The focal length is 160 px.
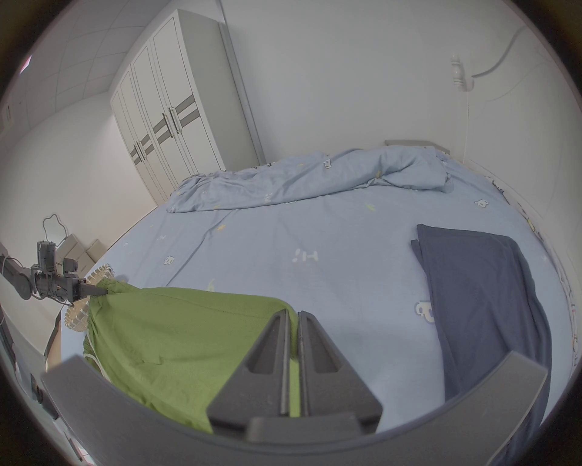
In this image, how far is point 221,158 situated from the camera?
1.07m

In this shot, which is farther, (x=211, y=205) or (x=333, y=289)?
(x=211, y=205)

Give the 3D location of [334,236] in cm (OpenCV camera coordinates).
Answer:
(9.2, 0.7, 32.2)

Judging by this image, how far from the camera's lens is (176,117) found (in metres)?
0.91

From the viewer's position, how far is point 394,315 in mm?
173

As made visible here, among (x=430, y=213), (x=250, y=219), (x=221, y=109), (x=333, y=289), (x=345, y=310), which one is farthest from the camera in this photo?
(x=221, y=109)

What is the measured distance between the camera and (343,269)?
25.3cm

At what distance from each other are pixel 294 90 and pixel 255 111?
401mm

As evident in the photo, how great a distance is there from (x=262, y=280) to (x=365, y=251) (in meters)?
0.20

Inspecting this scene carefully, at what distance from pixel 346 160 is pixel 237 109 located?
1.27m

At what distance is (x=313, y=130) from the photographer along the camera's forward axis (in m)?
1.20

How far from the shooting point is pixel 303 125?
3.917 ft

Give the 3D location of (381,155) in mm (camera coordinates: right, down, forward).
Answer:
(303, -259, 449)

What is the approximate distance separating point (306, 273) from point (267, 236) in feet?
0.50

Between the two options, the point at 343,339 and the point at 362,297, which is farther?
the point at 362,297

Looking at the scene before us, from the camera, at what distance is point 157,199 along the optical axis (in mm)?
1671

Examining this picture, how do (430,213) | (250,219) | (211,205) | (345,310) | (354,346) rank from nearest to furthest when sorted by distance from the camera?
(354,346) → (345,310) → (430,213) → (250,219) → (211,205)

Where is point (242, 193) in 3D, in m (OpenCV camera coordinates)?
(-0.185, -0.154, 0.580)

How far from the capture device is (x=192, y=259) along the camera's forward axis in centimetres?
36.8

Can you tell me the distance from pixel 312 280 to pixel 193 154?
1415 mm

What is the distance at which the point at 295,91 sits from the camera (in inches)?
40.14

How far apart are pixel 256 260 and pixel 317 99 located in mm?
1359

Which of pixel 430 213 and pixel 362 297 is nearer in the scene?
pixel 362 297
